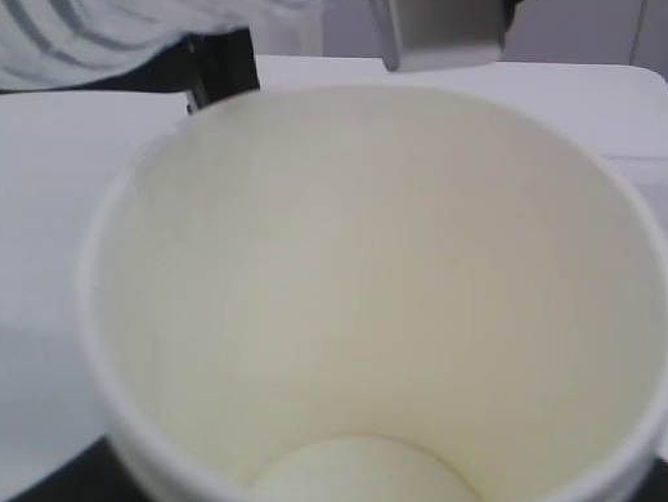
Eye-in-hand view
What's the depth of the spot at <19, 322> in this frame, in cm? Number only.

28.4

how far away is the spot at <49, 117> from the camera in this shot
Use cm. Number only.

47.3

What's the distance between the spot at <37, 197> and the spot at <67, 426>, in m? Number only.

0.185

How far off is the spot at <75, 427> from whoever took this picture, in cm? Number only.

23.4

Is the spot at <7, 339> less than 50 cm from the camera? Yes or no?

Yes.

